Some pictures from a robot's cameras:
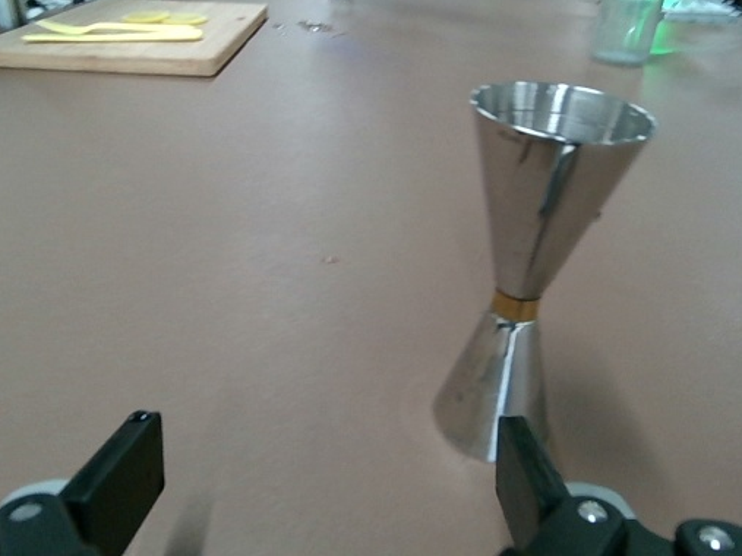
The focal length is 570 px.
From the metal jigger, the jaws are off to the left as seen in the photo.
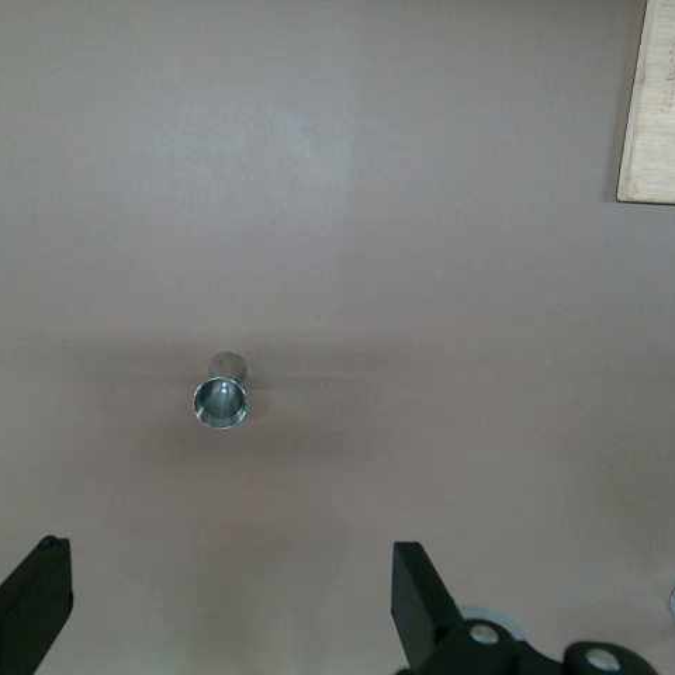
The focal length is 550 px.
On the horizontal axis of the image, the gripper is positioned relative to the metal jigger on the right.
